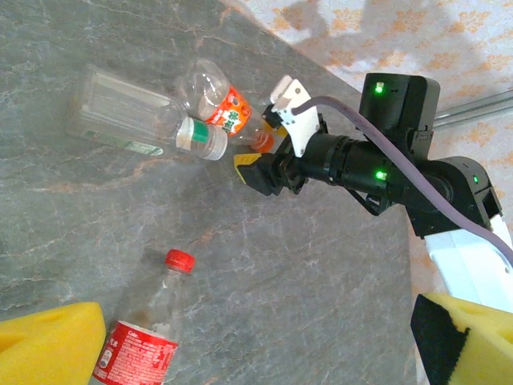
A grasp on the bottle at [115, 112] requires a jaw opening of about sixty-four millimetres.
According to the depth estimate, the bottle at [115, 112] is two hundred eighty-eight millimetres from the camera.
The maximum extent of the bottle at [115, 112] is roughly one hundred sixty millimetres.
